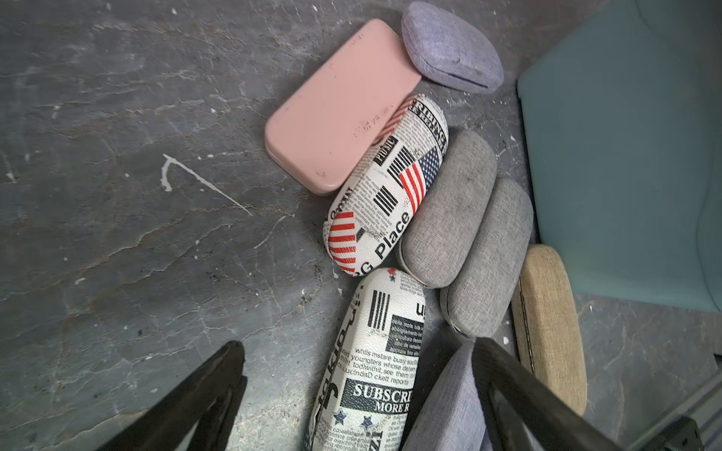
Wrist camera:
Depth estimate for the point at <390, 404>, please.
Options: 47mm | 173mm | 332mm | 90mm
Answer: 173mm
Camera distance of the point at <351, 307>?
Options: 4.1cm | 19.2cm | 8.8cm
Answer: 19.2cm
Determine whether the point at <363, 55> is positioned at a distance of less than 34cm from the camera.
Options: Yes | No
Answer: Yes
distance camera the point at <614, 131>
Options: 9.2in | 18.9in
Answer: 9.2in
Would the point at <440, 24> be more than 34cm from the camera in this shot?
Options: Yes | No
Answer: No
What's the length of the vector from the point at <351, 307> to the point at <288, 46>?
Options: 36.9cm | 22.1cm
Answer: 22.1cm
